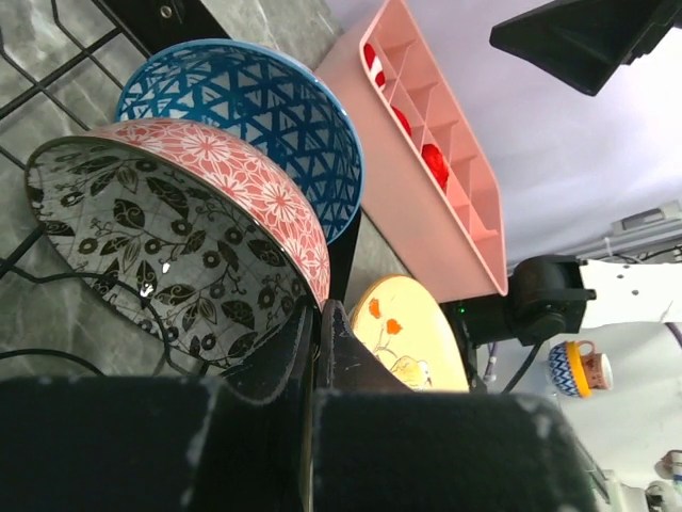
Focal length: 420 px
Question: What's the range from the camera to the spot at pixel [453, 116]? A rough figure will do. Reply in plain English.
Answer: Along the camera's viewing axis, the spot at pixel [453, 116] is 56 cm out.

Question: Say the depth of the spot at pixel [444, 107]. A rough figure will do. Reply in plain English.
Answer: The spot at pixel [444, 107] has a depth from the camera of 55 cm.

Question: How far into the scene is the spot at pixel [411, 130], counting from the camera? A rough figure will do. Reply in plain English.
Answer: The spot at pixel [411, 130] lies at roughly 46 cm from the camera.

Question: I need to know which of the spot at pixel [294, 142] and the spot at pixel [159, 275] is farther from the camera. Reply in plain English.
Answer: Of the spot at pixel [294, 142] and the spot at pixel [159, 275], the more distant from the viewpoint is the spot at pixel [294, 142].

